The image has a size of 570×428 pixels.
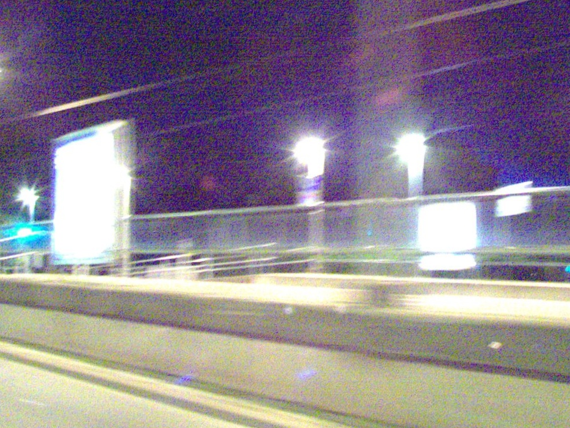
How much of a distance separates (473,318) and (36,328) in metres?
7.14

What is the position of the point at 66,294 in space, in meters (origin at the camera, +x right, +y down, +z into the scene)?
(-3.03, 1.09, 8.32)

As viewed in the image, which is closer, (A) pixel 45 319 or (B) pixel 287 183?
(A) pixel 45 319

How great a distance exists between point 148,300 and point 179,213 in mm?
1066

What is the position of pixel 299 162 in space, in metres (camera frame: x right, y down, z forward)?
(1.36, -4.45, 54.14)

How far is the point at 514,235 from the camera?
4332mm

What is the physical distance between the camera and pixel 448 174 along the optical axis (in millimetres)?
40306

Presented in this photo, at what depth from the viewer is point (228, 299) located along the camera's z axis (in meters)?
6.05

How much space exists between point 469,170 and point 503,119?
98.0ft

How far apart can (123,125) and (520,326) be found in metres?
6.01

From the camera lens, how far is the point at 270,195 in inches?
1999

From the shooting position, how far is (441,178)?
1591 inches

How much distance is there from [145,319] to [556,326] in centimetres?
482

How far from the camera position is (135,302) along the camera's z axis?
7.15m

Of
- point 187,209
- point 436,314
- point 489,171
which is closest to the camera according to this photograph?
point 436,314

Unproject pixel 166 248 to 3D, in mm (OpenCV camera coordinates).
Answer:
(-1412, 404, 7178)

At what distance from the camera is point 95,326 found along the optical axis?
26.0 ft

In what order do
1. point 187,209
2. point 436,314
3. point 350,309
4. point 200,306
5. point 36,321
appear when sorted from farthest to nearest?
1. point 36,321
2. point 187,209
3. point 200,306
4. point 350,309
5. point 436,314

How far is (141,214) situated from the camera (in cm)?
755

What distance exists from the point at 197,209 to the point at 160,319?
1329 millimetres

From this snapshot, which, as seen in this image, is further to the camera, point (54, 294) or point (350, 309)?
point (54, 294)

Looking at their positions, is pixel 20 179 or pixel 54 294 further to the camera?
pixel 20 179

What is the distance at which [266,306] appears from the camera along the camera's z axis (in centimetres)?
568
